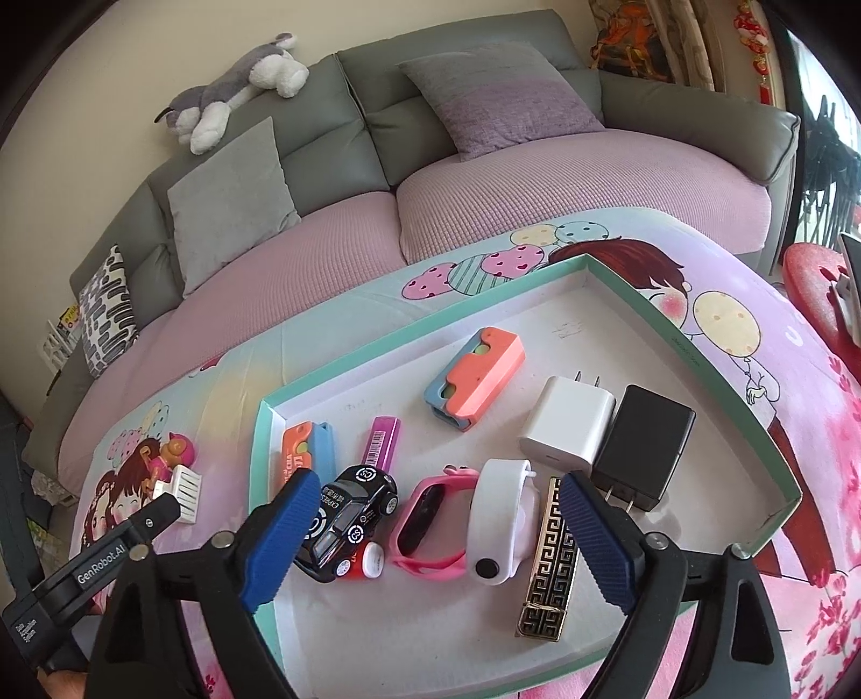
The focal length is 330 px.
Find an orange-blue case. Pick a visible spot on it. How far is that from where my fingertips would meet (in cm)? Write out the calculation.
Where the fingertips would meet: at (439, 471), depth ≈ 12.9 cm
Orange-blue case: at (477, 370), depth ≈ 20.6 cm
Ahead = object depth − fingertip depth = 20.6 − 12.9 = 7.7 cm
Right of the fingertips ≈ 2.4 cm
Down from the fingertips ≈ -4.2 cm
Distance = √(ahead² + right² + down²) = √(7.7² + 2.4² + (-4.2)²) = 9.1 cm
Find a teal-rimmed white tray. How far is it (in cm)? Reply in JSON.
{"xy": [619, 300], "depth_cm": 21.4}
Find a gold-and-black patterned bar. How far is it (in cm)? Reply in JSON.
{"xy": [548, 570], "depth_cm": 12.5}
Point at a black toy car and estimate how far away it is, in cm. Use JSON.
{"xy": [344, 516], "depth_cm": 15.0}
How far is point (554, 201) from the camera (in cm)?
40.3
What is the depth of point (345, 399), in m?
0.257
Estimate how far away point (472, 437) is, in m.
0.201
